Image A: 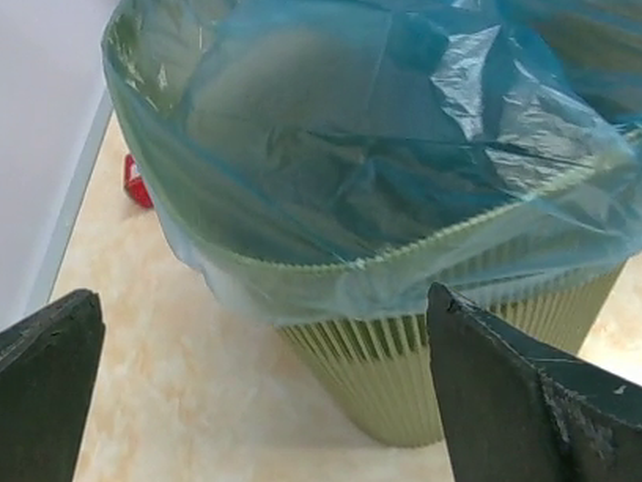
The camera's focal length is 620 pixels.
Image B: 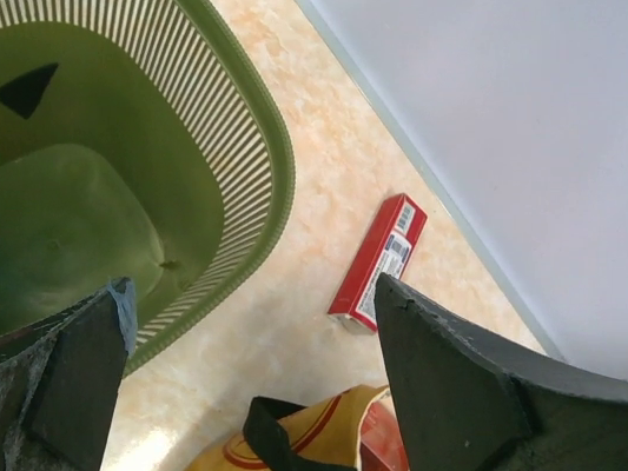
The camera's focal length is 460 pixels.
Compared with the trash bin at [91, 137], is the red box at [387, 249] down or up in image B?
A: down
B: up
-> A
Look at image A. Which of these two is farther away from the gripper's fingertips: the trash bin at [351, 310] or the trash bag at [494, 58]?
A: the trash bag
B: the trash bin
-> A
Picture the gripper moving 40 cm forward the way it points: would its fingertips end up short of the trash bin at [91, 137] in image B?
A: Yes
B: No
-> B
